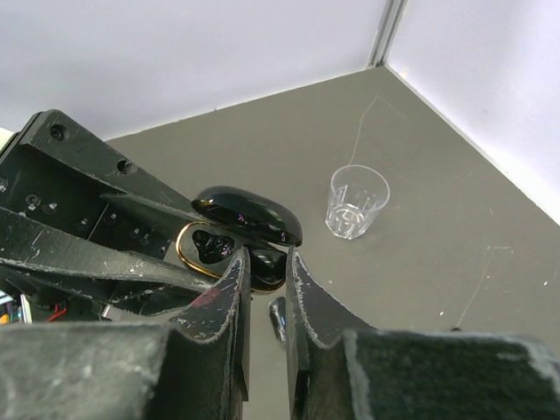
How far into the scene is the point at (2,143), counting from the camera (centimeters)? Answer in JSON.
Answer:
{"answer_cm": 16.4}
Work out how far the point at (295,20) is from the camera's viewpoint. (in centimeters) Answer in JSON.
Answer:
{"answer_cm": 68.3}
Estimate how far from the lens the point at (287,20) is. (in centimeters) Answer in JSON.
Answer:
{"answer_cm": 67.4}
What depth would a depth sensor at the camera report for the point at (307,289) (centimeters)? Answer in JSON.
Answer:
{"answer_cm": 10.0}
Can you tell how much farther the camera is from the point at (143,10) than from the point at (168,205) (centimeters)? Answer in JSON.
Answer:
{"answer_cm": 36.6}
The point at (2,143) to the point at (143,10), how far (centimeters)? Answer in JSON.
Answer:
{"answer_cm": 47.5}
Can you measure the point at (30,36) to the point at (307,289) (centimeters)? Answer in JSON.
Answer:
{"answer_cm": 60.3}
Could you estimate how far the point at (30,36) is from the camera (centimeters)? Answer in JSON.
Answer:
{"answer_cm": 49.6}
